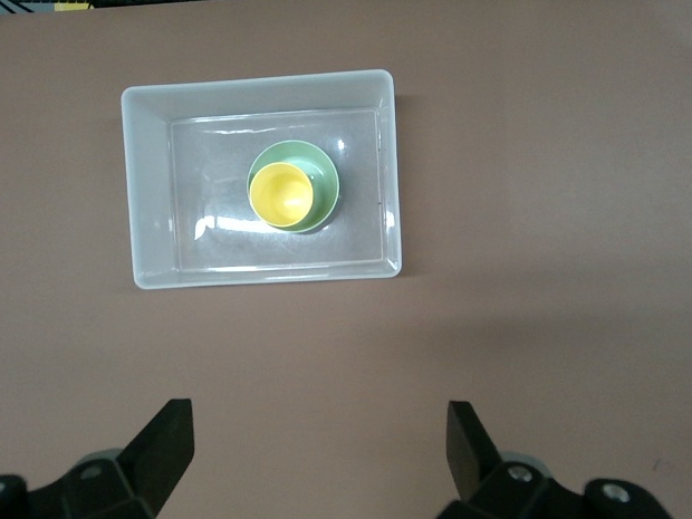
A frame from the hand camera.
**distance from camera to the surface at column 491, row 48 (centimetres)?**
The surface at column 491, row 48 sits about 58.7 centimetres away.

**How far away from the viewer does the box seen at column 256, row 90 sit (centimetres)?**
Somewhere near 52.4 centimetres.

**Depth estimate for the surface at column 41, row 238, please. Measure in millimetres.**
Looks like 614 millimetres.

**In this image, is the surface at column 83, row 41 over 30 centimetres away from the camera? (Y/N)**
Y

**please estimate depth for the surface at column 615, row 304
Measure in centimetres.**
Somewhere near 59.3 centimetres.

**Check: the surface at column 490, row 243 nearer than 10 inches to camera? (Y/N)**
N

